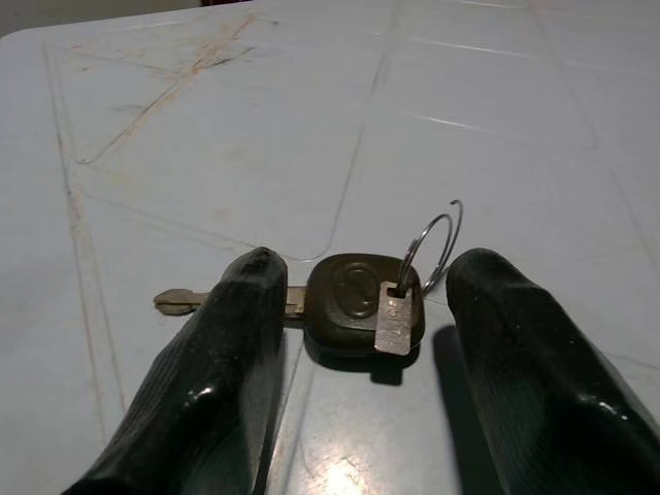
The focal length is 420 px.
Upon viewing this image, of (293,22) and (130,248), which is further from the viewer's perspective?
(293,22)

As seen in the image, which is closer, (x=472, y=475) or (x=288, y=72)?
(x=472, y=475)

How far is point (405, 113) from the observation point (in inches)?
8.62

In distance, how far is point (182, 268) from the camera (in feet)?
0.444

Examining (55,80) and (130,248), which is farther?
(55,80)

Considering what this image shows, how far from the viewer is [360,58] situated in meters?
0.272

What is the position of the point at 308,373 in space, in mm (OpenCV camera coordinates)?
(-6, 35, 111)

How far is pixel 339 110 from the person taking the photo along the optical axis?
219 mm

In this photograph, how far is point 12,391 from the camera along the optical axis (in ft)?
0.340

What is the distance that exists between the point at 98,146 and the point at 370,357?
155 mm

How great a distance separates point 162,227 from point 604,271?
0.155 metres

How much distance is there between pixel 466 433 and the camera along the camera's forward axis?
10.1 centimetres

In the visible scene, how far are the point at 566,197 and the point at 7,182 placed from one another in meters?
0.227

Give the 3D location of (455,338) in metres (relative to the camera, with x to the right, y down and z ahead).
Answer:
(0.036, 0.028, 0.120)

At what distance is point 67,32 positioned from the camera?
11.27 inches

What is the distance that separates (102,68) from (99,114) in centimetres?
5.9

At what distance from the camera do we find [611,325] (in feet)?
0.412

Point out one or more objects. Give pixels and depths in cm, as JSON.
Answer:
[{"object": "key", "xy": [351, 298], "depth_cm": 11.2}]
